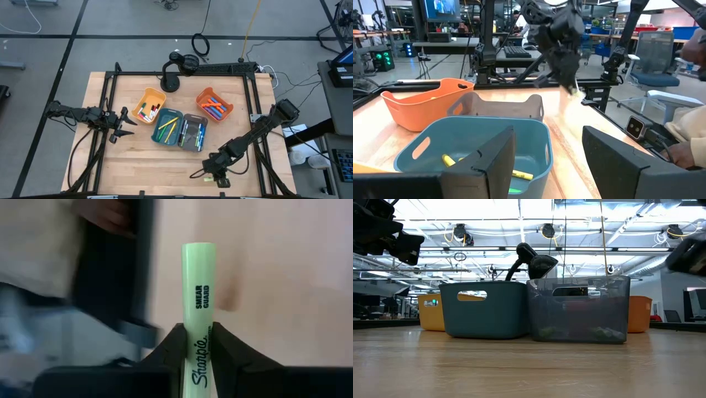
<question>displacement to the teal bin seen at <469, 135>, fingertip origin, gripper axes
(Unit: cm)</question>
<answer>left: 13.0 cm / down: 12.2 cm / forward: 20.3 cm</answer>
